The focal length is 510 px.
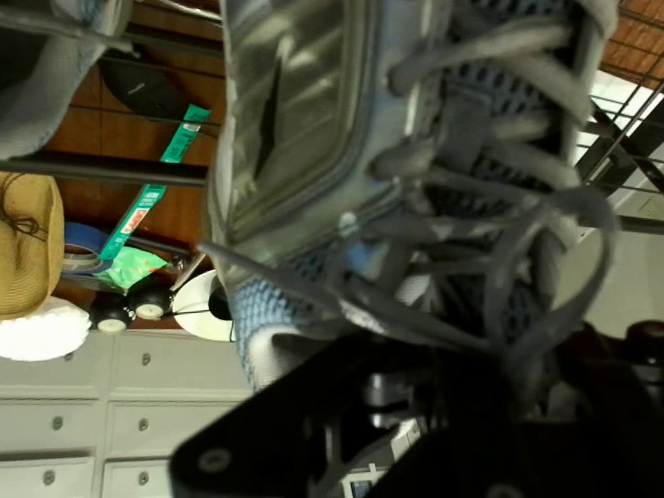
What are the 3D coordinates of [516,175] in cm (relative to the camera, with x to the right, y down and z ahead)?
(3.9, -1.6, 10.5)

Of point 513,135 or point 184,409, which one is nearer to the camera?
point 513,135

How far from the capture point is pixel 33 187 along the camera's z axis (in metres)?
0.622

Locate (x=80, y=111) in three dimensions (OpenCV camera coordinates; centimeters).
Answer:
(-28.2, -15.5, 60.1)

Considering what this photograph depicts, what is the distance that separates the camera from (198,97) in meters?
0.601

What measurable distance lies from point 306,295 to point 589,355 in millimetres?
63

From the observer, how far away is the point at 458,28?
0.095 metres

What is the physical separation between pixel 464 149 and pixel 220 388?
210.2 cm

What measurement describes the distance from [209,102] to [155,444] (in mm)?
1525

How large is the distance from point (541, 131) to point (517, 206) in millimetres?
17

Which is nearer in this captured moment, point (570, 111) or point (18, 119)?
point (570, 111)

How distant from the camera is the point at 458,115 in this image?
99mm

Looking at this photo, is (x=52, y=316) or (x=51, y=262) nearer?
(x=51, y=262)

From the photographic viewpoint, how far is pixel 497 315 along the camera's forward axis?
10.5 cm

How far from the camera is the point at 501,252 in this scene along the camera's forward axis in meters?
0.103

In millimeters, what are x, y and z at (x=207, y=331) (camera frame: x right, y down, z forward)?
(-217, 146, 916)

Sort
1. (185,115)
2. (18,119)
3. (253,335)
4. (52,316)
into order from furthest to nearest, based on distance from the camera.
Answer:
(52,316) → (185,115) → (18,119) → (253,335)

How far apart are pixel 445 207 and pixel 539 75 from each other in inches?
1.25

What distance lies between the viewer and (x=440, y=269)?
0.349 ft

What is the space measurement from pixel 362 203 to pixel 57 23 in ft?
0.367

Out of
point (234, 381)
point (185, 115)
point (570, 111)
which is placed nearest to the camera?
point (570, 111)

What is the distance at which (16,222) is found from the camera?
0.632 meters

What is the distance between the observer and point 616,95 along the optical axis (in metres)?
0.708
